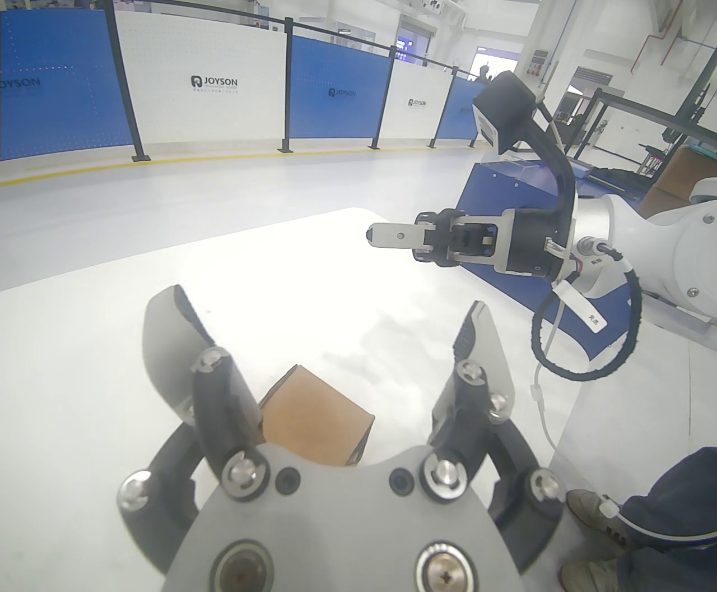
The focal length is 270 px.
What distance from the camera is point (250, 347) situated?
1.125 ft

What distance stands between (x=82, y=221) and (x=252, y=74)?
1.97 metres

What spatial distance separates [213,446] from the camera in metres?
0.07

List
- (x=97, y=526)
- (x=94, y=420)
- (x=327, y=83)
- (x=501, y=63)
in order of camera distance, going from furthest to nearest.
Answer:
(x=501, y=63) → (x=327, y=83) → (x=94, y=420) → (x=97, y=526)

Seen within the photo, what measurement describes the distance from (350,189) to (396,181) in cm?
66.5

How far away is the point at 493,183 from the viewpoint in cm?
54.8

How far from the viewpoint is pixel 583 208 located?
187 mm

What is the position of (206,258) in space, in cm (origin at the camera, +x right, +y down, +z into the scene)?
(-24.5, -6.5, 45.9)

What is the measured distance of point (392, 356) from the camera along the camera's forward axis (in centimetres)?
36.7

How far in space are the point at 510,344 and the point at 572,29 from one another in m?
6.22

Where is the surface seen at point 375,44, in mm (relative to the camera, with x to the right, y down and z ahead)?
(307, -2866, 2903)

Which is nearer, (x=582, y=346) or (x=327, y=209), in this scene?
(x=582, y=346)

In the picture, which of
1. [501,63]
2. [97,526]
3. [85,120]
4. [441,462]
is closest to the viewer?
[441,462]

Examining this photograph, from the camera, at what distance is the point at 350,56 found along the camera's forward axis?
279.0 cm

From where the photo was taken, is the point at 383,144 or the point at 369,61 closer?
the point at 369,61

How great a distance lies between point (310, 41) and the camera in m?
2.49

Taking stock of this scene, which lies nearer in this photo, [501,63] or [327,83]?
[327,83]

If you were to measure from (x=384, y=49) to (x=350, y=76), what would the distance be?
2.193ft

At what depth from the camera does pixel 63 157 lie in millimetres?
2017

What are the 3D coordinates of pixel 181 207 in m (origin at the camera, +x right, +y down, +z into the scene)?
(-1.186, -0.627, 1.864)

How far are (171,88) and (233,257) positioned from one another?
2.69 meters

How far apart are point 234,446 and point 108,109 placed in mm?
3067

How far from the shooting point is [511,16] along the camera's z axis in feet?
13.83
